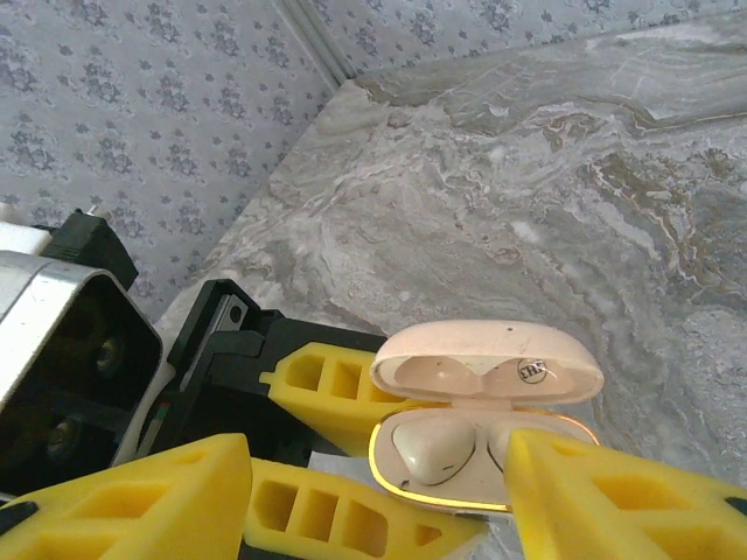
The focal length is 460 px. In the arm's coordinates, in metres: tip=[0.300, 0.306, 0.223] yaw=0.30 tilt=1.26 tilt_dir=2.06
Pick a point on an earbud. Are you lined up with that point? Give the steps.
Earbud: pixel (434, 446)
Going straight down, the gripper lands at: (414, 476)
Gap right in the picture: about 0.006 m
Gap up in the picture: about 0.005 m
Picture right, in the arm's axes = (cos(yaw), sin(yaw)) = (cos(0.30), sin(0.30)) = (0.955, 0.296)
Picture up, in the arm's axes = (-sin(yaw), cos(yaw)) = (-0.296, 0.955)
Move = gap right * picture right + gap up * picture up = 0.006 * (0.955, 0.296) + 0.005 * (-0.296, 0.955) = (0.004, 0.007) m
Goal = tip + move = (0.300, 0.306) + (0.004, 0.007) = (0.304, 0.313) m
Distance to move = sqrt(0.004^2 + 0.007^2) = 0.008 m
Lined up (within 0.02 m)? 0.008 < 0.02, so yes
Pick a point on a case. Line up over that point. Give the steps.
Case: pixel (488, 370)
Going straight down, the gripper lands at: (414, 476)
Gap right in the picture: about 0.023 m
Gap up in the picture: about 0.017 m
Picture right, in the arm's axes = (cos(yaw), sin(yaw)) = (cos(0.30), sin(0.30)) = (0.955, 0.296)
Picture up, in the arm's axes = (-sin(yaw), cos(yaw)) = (-0.296, 0.955)
Move = gap right * picture right + gap up * picture up = 0.023 * (0.955, 0.296) + 0.017 * (-0.296, 0.955) = (0.017, 0.023) m
Goal = tip + move = (0.300, 0.306) + (0.017, 0.023) = (0.317, 0.329) m
Distance to move = sqrt(0.017^2 + 0.023^2) = 0.029 m
Lined up before moving (within 0.02 m)? 0.029 >= 0.02, so no
